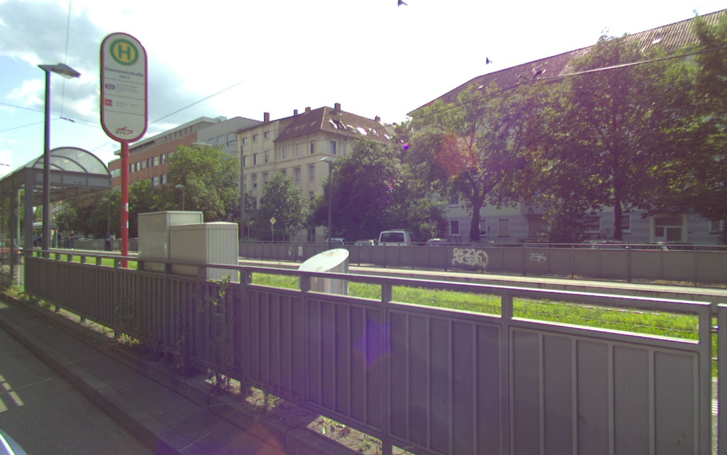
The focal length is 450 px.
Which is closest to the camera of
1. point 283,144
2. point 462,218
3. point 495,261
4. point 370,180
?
point 495,261

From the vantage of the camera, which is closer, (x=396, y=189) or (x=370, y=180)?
(x=370, y=180)

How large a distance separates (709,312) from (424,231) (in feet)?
76.5

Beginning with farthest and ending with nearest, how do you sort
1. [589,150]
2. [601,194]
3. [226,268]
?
[601,194], [589,150], [226,268]

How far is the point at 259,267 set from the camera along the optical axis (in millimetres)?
3190

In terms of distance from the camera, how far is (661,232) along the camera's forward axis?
33.1m

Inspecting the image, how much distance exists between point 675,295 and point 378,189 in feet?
83.5

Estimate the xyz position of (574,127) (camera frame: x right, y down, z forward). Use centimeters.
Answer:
(1049, -486, 2226)

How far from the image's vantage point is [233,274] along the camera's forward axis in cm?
404

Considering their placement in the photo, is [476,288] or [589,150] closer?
[476,288]

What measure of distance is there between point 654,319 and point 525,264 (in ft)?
19.8

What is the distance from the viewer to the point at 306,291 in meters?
12.0

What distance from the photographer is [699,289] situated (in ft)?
31.2

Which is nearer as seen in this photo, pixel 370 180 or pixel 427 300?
pixel 427 300

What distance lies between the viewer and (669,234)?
32688mm

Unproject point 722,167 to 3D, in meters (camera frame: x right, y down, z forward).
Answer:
(16.37, -2.66, 20.37)

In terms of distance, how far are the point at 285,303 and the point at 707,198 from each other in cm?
1869

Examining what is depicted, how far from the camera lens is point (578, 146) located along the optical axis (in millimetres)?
21833

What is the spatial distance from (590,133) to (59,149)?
2459 cm

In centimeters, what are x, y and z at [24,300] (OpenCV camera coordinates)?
(-660, 138, 874)

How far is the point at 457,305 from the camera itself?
9291 mm

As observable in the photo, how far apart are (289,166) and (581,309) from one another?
190 feet

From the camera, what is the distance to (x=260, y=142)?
225 feet
